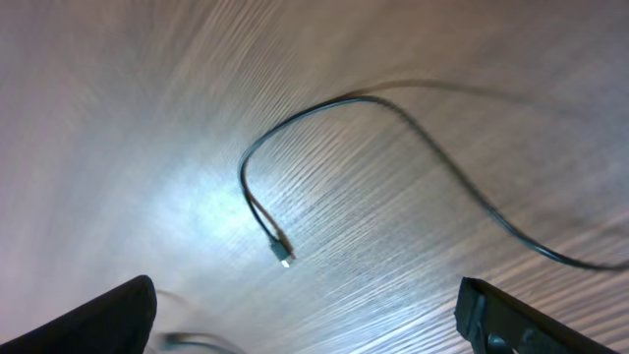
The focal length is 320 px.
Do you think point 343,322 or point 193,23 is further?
point 343,322

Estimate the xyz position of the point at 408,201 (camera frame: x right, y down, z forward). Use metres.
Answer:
(0.064, 0.017, 0.211)

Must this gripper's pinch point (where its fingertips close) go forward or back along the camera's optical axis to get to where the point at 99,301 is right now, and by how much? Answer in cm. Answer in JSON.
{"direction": "back", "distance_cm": 2.2}

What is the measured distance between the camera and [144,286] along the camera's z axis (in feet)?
0.291

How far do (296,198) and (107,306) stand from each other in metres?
0.169

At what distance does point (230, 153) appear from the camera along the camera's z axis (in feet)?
0.794

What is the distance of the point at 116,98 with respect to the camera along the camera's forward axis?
26.0cm

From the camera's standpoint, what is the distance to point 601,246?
18.2 cm

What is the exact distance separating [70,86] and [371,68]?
256 mm

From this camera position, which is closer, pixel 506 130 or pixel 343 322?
pixel 506 130

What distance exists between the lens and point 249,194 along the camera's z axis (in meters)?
0.249

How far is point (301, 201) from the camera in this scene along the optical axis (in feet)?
0.775

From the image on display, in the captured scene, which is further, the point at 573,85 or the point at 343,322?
the point at 343,322

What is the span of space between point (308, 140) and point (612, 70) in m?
0.165

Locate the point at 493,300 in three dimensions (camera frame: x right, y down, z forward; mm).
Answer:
(46, 31, 80)

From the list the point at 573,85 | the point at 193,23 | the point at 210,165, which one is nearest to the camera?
the point at 573,85

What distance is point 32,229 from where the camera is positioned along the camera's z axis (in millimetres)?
365

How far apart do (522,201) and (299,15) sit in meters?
0.174

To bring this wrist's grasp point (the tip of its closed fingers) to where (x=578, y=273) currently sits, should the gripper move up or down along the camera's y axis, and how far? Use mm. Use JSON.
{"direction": "down", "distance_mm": 25}

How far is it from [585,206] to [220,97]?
0.237 meters

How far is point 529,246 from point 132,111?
304 millimetres

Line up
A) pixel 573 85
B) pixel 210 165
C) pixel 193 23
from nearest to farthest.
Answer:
pixel 573 85
pixel 193 23
pixel 210 165

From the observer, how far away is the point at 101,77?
257mm

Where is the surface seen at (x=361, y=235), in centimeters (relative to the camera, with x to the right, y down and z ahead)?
(3.6, 4.3, 23.1)

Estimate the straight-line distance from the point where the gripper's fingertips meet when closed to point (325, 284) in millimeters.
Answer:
170

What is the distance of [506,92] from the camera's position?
17.2cm

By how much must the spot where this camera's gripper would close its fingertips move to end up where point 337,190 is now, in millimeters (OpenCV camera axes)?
(19, -25, 129)
